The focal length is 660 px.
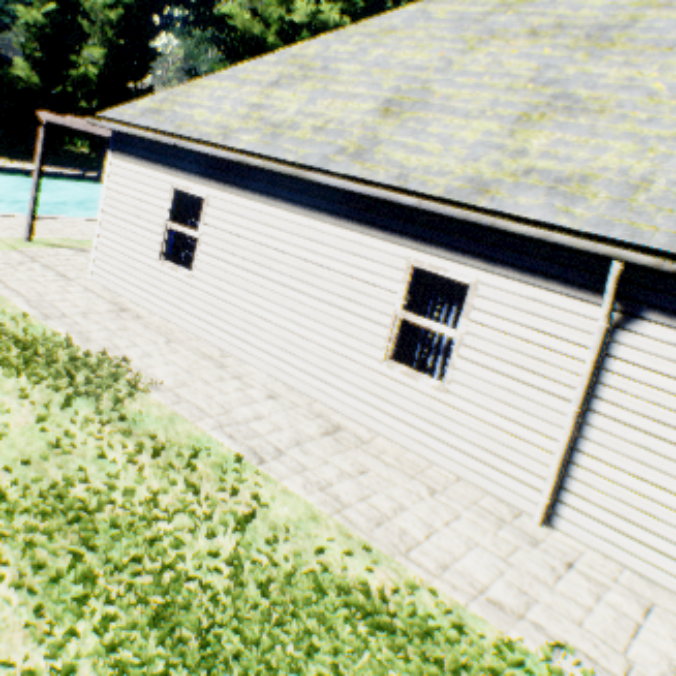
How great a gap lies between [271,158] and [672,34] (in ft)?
20.0

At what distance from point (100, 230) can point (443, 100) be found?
24.0ft

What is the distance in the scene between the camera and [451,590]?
22.7 feet

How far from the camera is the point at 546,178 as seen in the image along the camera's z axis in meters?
8.55

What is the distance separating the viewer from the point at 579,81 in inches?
389

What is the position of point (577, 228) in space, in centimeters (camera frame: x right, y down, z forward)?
(259, -127, 788)

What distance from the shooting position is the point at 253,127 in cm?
1084

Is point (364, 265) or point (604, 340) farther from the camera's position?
point (364, 265)

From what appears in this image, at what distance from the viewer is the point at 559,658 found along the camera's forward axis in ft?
21.2

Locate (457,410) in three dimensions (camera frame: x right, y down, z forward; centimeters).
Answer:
(146, 88, 919)

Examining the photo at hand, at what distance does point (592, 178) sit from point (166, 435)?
597cm

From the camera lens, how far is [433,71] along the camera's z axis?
35.9 ft

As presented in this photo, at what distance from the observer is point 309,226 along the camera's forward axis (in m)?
10.2

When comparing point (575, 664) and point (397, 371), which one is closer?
point (575, 664)

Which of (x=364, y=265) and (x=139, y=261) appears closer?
(x=364, y=265)

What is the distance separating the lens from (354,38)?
12401mm

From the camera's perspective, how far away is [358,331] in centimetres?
989

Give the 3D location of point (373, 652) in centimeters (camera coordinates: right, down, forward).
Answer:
(21, 246, 574)

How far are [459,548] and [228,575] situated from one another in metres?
2.76

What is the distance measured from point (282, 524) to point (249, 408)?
2.69 metres

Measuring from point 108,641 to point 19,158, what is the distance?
31353 mm

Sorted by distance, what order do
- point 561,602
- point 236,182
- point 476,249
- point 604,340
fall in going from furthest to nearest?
point 236,182, point 476,249, point 604,340, point 561,602

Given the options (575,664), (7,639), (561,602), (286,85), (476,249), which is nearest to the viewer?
(7,639)
